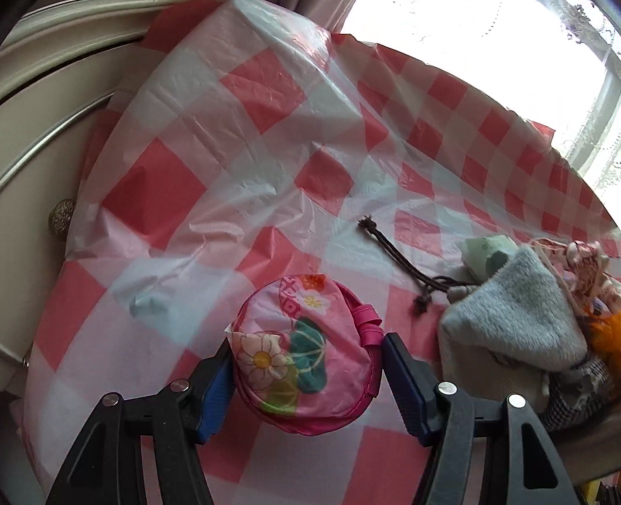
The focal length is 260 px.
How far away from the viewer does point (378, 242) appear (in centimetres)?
22.4

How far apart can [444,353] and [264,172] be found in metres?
0.186

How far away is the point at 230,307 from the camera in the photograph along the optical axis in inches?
5.34

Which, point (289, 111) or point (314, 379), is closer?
point (314, 379)

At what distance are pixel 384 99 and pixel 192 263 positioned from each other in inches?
14.37

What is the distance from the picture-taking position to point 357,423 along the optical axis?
0.121m

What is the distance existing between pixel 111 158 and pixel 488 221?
432mm

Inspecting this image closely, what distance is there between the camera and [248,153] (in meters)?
0.173

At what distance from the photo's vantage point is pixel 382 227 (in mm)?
240

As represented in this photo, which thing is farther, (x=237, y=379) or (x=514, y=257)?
(x=514, y=257)

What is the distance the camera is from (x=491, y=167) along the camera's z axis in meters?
0.367

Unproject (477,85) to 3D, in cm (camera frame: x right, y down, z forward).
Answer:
(29.6, -30.6, 31.5)

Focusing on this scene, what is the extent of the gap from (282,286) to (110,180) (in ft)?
0.382

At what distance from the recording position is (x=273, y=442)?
0.107m

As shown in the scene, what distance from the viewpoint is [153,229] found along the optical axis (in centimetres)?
13.9

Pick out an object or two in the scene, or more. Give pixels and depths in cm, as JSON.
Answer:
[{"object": "pink floral pouch", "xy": [307, 356], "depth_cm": 9.1}, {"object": "checked tablecloth", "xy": [251, 180], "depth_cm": 18.6}]

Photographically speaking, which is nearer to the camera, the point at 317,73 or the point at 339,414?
the point at 339,414

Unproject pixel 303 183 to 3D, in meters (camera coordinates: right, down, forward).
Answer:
(-0.006, -0.061, 0.226)
